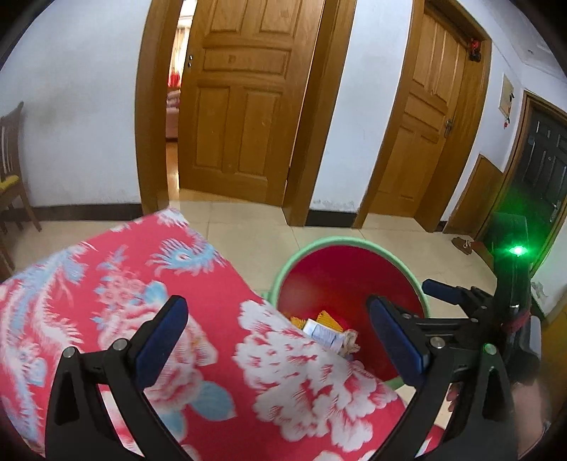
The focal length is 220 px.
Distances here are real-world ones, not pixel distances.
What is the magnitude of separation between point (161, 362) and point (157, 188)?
126.4 cm

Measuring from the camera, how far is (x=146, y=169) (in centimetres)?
95.9

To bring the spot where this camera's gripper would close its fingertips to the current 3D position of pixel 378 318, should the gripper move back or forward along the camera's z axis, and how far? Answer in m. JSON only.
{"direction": "back", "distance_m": 0.033}

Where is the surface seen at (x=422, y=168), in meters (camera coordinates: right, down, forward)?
(1.229, -0.568, 1.533)

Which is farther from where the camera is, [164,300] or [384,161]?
[384,161]

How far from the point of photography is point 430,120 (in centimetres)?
124.8

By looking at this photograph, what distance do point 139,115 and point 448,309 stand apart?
6.690 feet

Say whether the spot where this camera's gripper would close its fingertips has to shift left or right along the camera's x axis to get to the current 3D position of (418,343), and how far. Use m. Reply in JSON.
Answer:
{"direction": "right", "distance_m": 0.053}

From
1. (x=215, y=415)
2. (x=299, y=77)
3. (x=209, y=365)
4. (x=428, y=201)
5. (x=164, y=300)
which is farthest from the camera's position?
(x=428, y=201)

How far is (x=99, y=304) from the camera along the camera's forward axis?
0.558ft

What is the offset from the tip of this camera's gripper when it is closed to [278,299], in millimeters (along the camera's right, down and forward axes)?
(-2, 51, 147)

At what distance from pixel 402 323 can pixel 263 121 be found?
52.73 inches

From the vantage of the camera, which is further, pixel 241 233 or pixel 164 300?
pixel 241 233

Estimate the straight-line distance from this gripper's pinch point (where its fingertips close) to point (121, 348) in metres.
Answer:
0.095

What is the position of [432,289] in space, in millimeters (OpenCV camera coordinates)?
(185, 67, 211)

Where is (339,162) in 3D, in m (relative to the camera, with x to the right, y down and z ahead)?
(0.337, -0.409, 1.167)

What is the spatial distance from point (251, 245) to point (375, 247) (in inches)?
34.92

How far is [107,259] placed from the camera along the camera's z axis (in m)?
0.221

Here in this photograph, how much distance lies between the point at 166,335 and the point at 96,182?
53.85 inches

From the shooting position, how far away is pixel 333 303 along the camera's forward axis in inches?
17.64

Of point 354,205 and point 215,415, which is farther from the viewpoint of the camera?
point 354,205

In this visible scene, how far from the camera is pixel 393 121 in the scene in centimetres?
103.7

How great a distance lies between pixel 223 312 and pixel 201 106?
4.533 ft

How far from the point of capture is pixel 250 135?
1255 mm

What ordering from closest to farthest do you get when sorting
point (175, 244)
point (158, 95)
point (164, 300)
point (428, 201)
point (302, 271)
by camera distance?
1. point (164, 300)
2. point (175, 244)
3. point (302, 271)
4. point (158, 95)
5. point (428, 201)

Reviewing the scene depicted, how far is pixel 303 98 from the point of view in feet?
3.533

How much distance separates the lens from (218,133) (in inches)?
49.62
